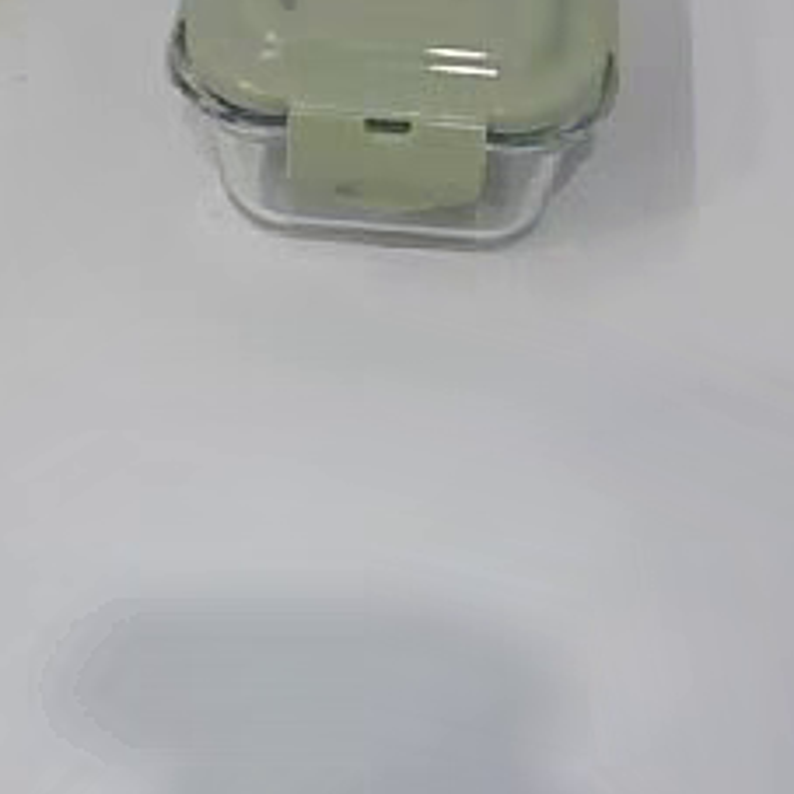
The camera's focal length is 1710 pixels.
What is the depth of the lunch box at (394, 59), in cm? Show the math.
Actual span: about 10.5 cm
Endpoints: (169, 59), (617, 59)
Span in the image = 617 - 169 = 448 px
Distance = focal length * actual span / span in the image = 1710 * 10.5 / 448 = 40.1 cm
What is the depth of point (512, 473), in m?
0.398
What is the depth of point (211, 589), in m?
0.376
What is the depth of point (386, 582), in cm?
37.9
